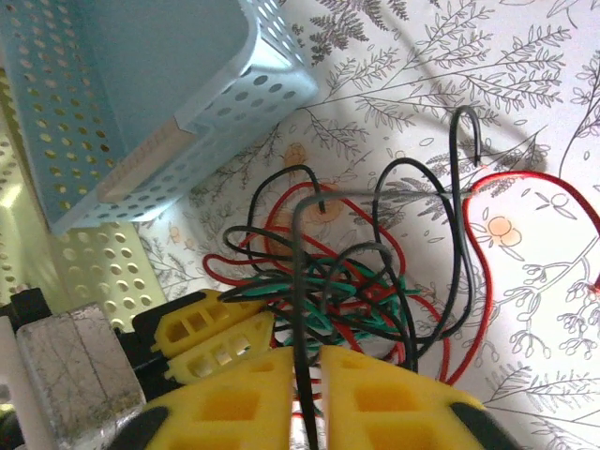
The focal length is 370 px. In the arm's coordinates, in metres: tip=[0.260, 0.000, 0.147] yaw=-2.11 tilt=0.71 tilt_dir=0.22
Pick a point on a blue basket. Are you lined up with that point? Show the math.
Blue basket: pixel (138, 94)
Going straight down, the gripper lands at: (423, 296)
Offset right in the image ≈ -0.242 m
Offset up in the image ≈ 0.169 m
Image right, in the arm's axes = (cos(yaw), sin(yaw)) = (cos(-2.11), sin(-2.11)) = (-0.513, -0.858)
Image up, in the arm's axes = (-sin(yaw), cos(yaw)) = (0.858, -0.513)
Move = offset right · image right + offset up · image up = -0.242 · (-0.513, -0.858) + 0.169 · (0.858, -0.513) = (0.269, 0.121) m
Goal = tip + move = (0.260, 0.000) + (0.269, 0.121) = (0.529, 0.121) m
Distance to move = √(0.269² + 0.121²) = 0.295 m
Lined up (within 0.02 m)? 0.295 ≥ 0.02, so no
